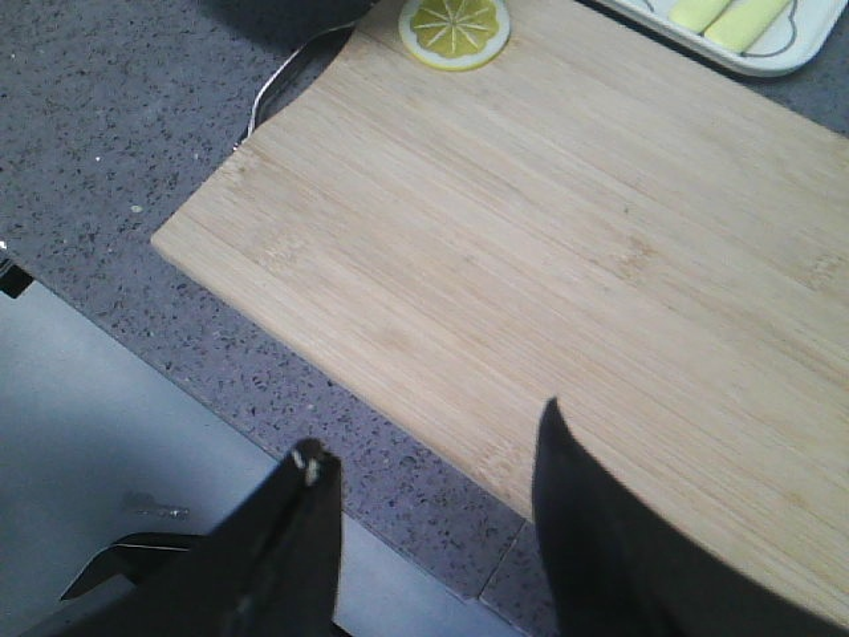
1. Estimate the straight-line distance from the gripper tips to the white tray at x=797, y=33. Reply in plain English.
The straight-line distance between the gripper tips and the white tray at x=797, y=33 is 0.366 m.
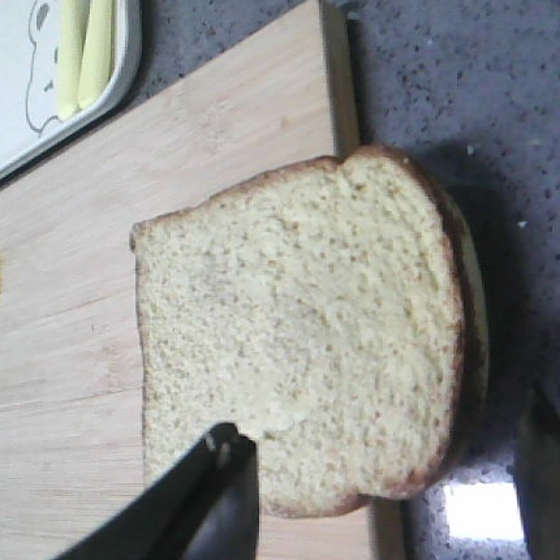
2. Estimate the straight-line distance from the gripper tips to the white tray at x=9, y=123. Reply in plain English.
The straight-line distance between the gripper tips and the white tray at x=9, y=123 is 0.404 m.
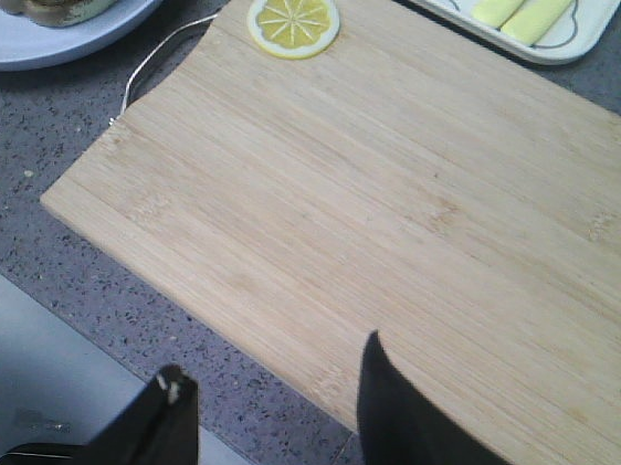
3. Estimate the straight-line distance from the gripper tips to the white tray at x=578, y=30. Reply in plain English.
The straight-line distance between the gripper tips and the white tray at x=578, y=30 is 0.366 m.
